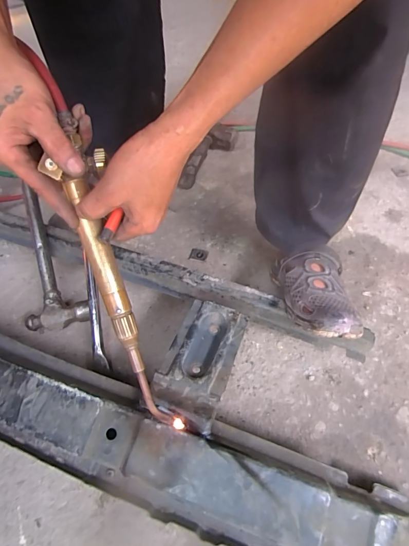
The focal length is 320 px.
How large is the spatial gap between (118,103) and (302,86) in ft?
0.935

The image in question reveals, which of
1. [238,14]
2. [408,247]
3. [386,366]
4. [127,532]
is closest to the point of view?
[238,14]

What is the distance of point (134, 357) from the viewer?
1.161ft

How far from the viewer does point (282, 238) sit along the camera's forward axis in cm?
53.5

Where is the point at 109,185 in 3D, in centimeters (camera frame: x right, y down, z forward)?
(-8.2, -7.5, 27.7)

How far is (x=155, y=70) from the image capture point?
0.551m

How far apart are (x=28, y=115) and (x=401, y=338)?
0.636 m

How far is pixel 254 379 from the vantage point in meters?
0.535

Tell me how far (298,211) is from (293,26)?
295 millimetres

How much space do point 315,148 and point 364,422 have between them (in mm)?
413

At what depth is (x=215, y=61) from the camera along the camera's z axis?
24.6 cm

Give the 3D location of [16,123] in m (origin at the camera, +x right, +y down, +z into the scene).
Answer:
(-0.166, -0.133, 0.283)

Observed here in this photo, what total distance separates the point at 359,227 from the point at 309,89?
437 millimetres

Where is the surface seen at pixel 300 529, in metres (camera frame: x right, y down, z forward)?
(0.108, 0.287, 0.358)

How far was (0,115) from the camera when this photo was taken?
280mm

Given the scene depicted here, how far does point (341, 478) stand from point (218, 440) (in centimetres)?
16.6

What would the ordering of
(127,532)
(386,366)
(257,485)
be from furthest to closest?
(386,366), (127,532), (257,485)

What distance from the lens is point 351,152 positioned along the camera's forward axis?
385 millimetres

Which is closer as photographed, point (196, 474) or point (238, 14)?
point (238, 14)

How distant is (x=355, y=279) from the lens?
64.7 centimetres

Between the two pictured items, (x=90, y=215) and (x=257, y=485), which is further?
(x=257, y=485)

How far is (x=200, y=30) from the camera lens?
1.749 meters

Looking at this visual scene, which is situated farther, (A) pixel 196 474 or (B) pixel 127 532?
(B) pixel 127 532
